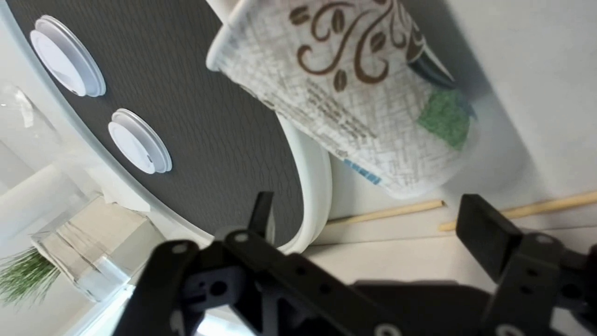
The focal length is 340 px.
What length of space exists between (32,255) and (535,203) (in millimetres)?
1238

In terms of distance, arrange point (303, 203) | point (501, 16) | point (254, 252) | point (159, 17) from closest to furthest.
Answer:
point (254, 252)
point (501, 16)
point (159, 17)
point (303, 203)

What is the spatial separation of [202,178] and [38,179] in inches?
35.12

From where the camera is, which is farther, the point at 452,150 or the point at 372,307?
the point at 452,150

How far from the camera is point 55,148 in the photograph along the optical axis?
85.7 cm

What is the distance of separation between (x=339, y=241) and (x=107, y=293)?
65.3cm

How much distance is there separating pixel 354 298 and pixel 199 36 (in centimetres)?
21.6

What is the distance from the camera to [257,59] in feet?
0.422

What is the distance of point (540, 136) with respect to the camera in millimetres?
174

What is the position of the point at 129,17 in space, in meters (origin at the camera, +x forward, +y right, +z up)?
(0.272, -0.135, 0.120)

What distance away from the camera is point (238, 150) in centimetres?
30.7

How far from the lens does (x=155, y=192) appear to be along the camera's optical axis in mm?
531

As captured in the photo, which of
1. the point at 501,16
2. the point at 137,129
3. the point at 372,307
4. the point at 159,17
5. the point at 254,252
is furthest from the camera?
the point at 137,129

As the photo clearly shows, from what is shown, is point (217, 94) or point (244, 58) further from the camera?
point (217, 94)

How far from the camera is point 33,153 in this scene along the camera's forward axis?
108.9cm

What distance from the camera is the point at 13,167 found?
1402mm

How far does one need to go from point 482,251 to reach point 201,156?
0.287 metres

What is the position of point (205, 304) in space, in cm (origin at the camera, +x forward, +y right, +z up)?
(11.4, -3.2, -4.5)

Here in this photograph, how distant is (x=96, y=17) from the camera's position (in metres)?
0.300

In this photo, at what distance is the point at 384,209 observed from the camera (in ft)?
0.907

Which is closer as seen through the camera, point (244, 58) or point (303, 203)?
point (244, 58)

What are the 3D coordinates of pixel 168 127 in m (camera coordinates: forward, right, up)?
(0.360, -0.139, 0.044)

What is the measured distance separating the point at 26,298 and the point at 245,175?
1079 mm
